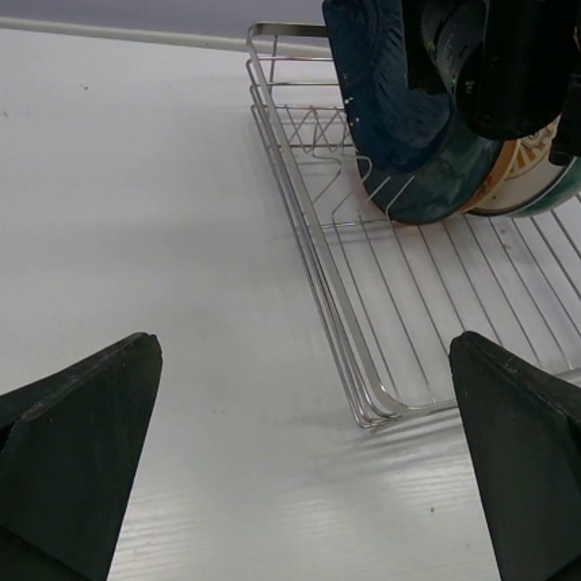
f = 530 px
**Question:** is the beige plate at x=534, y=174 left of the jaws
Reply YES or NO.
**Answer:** NO

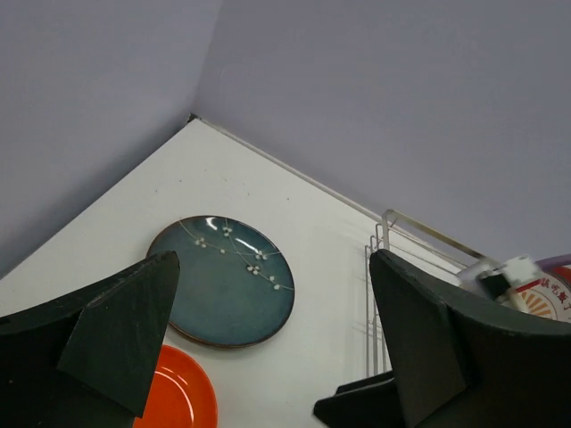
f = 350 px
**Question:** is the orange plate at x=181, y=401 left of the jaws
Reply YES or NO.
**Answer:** YES

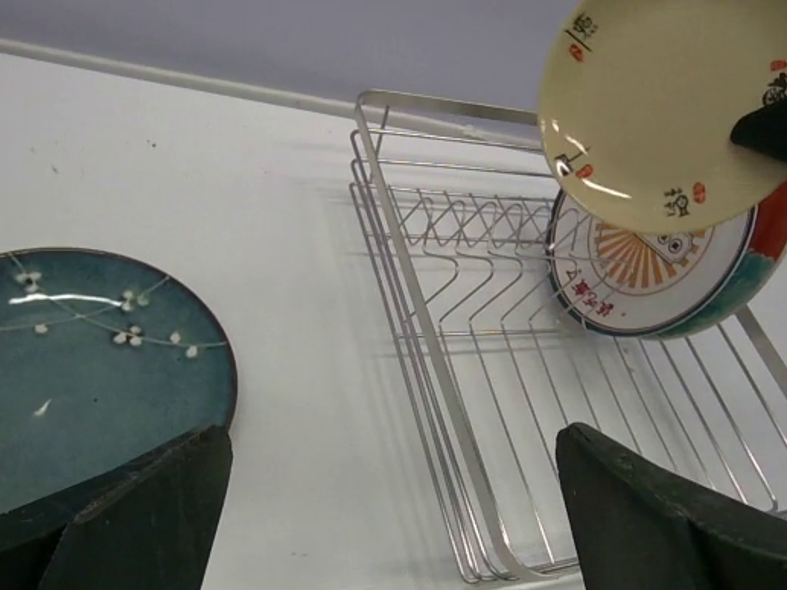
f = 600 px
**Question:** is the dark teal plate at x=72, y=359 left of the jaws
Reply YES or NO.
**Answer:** YES

